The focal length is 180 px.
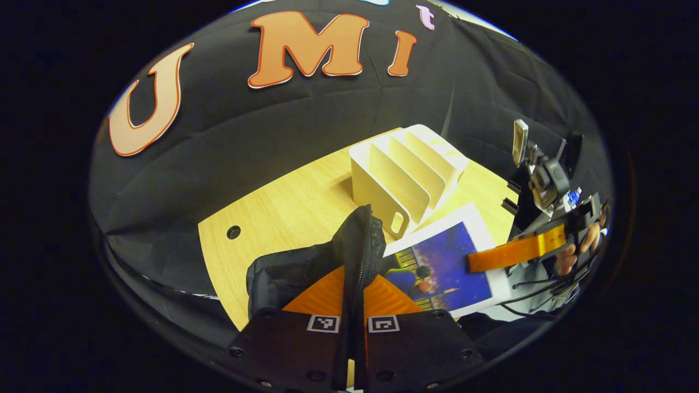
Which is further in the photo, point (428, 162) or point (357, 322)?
point (428, 162)

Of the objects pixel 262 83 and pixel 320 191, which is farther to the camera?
pixel 320 191

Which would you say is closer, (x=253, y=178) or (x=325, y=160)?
(x=253, y=178)

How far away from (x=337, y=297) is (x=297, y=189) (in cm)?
55.7

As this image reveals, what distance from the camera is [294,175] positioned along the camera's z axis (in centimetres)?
65.7

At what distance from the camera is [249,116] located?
0.38 metres

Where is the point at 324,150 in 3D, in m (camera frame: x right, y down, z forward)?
(-0.097, -0.236, 0.684)

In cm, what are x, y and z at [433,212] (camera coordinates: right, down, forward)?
(27.2, 3.9, 50.7)

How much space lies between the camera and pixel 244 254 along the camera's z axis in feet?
1.42

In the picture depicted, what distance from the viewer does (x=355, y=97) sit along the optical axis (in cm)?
54.5

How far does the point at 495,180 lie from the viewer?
599mm

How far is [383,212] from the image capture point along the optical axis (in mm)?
439

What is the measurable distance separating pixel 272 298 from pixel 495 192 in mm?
880

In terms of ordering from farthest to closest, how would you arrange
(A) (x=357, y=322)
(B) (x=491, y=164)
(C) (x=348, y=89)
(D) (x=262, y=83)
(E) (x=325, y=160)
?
1. (B) (x=491, y=164)
2. (E) (x=325, y=160)
3. (C) (x=348, y=89)
4. (D) (x=262, y=83)
5. (A) (x=357, y=322)

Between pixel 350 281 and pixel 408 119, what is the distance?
97.3 cm

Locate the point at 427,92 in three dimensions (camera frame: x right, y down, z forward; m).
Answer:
(0.438, -0.682, 0.708)

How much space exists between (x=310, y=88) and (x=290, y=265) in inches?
21.78

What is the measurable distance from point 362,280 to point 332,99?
601 mm

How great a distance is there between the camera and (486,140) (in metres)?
0.84

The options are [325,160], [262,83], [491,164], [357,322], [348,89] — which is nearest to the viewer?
[357,322]

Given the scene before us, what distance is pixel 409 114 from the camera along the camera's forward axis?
0.79m

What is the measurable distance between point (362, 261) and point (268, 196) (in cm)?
56.6

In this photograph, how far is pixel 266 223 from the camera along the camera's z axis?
509 millimetres
